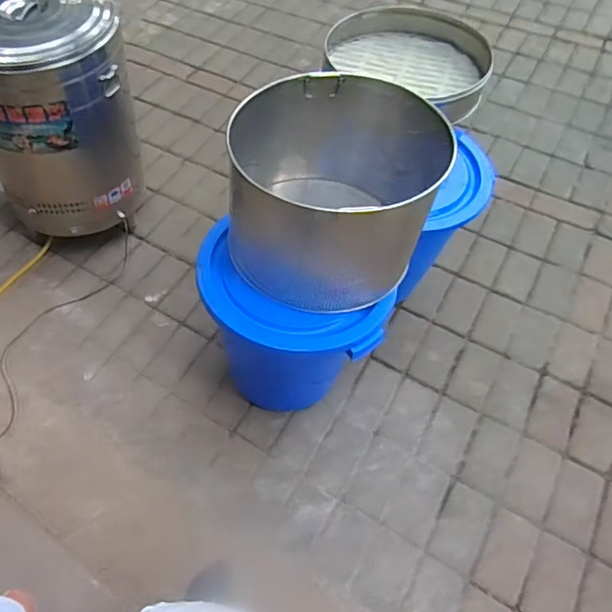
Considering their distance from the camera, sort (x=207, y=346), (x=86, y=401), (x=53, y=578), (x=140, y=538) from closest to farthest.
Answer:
(x=53, y=578)
(x=140, y=538)
(x=86, y=401)
(x=207, y=346)

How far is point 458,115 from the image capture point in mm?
1929

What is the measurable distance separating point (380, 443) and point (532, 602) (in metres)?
0.56

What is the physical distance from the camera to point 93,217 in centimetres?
207.9

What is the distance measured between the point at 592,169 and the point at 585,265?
578 mm

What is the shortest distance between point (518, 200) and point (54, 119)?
198.3 centimetres

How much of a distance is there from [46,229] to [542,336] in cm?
201.2

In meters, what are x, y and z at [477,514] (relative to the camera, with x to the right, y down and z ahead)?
(0.487, 0.621, 1.674)

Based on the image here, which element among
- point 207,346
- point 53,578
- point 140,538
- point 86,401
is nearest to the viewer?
point 53,578

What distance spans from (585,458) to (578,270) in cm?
77.9

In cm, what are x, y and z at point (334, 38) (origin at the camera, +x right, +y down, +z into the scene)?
(7.7, -94.1, 187.5)

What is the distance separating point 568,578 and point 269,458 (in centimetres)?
89.3

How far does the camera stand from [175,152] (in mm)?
2366

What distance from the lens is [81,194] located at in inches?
78.70

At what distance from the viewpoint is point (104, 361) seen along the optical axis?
69.33 inches

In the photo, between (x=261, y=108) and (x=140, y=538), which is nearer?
(x=261, y=108)

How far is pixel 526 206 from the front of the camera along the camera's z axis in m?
2.51

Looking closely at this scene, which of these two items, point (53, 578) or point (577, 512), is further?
point (577, 512)

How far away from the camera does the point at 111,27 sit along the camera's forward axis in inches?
60.68

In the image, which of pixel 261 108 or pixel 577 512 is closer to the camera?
pixel 261 108

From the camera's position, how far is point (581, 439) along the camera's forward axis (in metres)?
1.92

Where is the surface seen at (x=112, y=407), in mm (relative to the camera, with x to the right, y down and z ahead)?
(-663, 340, 1670)

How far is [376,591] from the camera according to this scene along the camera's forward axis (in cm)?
148.8
